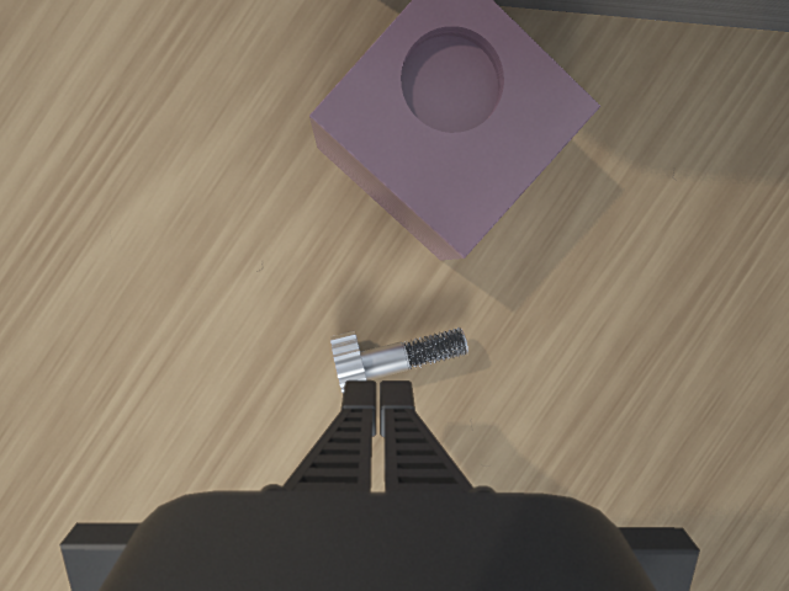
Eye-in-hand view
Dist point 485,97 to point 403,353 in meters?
0.095
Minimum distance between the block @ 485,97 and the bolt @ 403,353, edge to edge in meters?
0.026
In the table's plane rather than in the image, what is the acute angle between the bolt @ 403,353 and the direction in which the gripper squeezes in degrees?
14
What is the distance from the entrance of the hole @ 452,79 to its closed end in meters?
0.006
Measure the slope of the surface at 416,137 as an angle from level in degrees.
0
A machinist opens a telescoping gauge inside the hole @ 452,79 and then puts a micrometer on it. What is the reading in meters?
0.034
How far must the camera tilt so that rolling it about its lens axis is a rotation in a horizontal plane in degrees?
6
